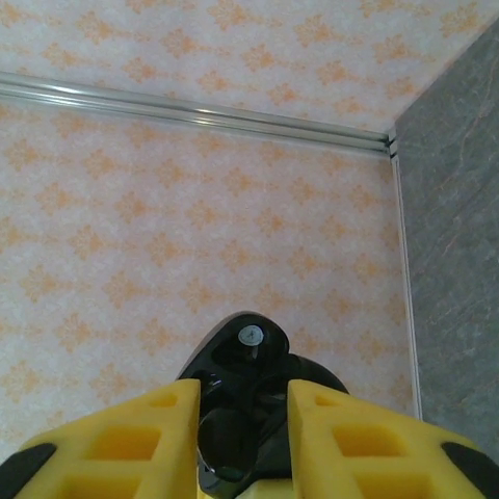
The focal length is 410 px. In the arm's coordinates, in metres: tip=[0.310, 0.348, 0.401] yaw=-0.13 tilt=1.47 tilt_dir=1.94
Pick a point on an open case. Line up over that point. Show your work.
Open case: pixel (257, 353)
Spot straight below the gripper: right of the image
Gap right in the image ≈ -0.017 m
Gap up in the image ≈ 0.017 m
Image right, in the arm's axes = (cos(yaw), sin(yaw)) = (cos(-0.13), sin(-0.13)) = (0.992, -0.130)
Image up, in the arm's axes = (-sin(yaw), cos(yaw)) = (0.130, 0.992)
Move = gap right * image right + gap up * image up = -0.017 * (0.992, -0.130) + 0.017 * (0.130, 0.992) = (-0.015, 0.019) m
Target = tip + move = (0.310, 0.348) + (-0.015, 0.019) = (0.295, 0.367) m
Length of the move = sqrt((-0.015)^2 + 0.019^2) = 0.024 m
Lined up to begin with (within 0.02 m)? 0.024 >= 0.02, so no
